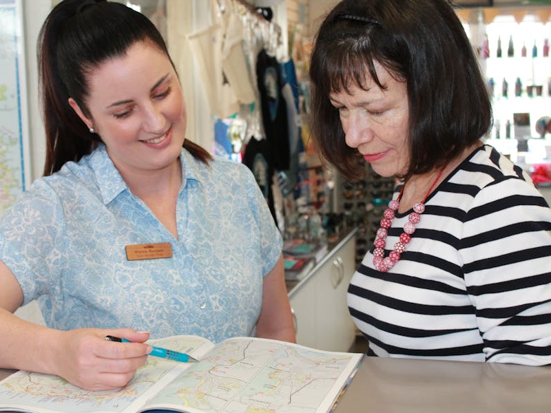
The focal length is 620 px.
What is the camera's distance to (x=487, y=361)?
4.14ft

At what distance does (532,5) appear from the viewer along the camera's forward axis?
8081 millimetres

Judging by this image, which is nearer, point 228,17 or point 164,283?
point 164,283

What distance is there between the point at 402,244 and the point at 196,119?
2240 mm

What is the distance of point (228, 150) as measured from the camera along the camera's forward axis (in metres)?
3.76

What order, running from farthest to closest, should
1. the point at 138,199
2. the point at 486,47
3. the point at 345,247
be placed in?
the point at 486,47, the point at 345,247, the point at 138,199

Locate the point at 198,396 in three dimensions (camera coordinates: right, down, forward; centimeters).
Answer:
(-13, 33, 109)

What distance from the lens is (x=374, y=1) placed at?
4.54 feet

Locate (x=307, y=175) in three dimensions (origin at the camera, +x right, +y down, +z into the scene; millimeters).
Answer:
(273, -267, 5309)

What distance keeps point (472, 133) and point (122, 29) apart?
87 centimetres

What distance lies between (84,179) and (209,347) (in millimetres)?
613

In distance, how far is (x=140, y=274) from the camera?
61.3 inches

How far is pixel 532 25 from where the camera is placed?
26.5ft

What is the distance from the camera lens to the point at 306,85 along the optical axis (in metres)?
5.41

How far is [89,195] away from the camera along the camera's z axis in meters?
1.62

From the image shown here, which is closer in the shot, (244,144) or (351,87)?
(351,87)

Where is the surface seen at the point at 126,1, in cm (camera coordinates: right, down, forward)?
(-67, -93, 282)

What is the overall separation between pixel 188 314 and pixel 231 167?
52 centimetres

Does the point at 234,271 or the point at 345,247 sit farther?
the point at 345,247

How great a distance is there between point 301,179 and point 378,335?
12.2 feet

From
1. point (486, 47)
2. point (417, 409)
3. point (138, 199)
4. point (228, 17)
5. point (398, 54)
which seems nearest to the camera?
point (417, 409)

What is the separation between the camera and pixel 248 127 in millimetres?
4124

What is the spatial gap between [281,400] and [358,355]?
27cm
